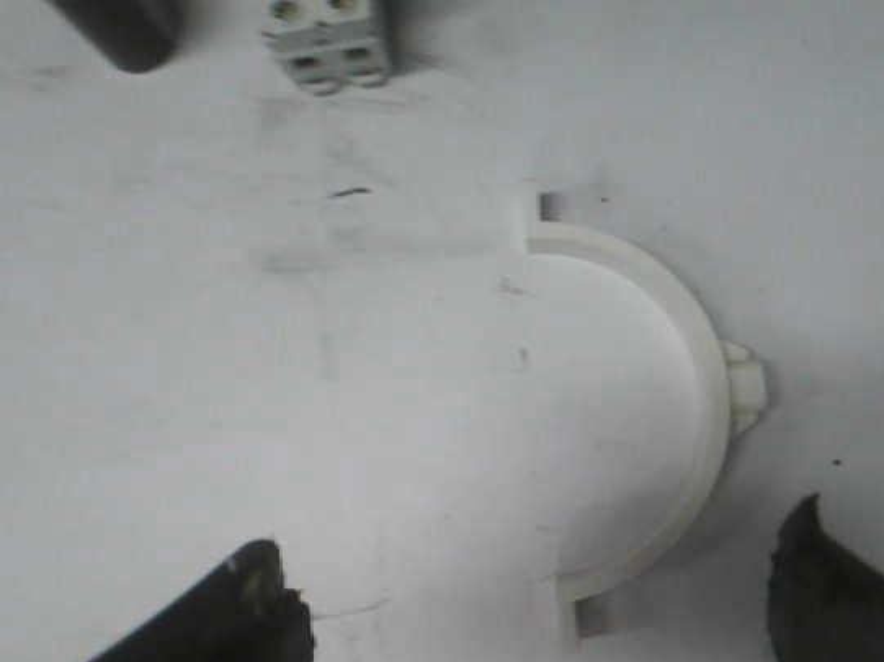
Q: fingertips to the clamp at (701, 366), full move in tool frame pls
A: 58 millimeters to the right, then 23 millimeters down, then 158 millimeters forward
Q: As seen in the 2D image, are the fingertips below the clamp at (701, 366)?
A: Yes
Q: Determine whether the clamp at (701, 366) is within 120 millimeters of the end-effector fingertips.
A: No
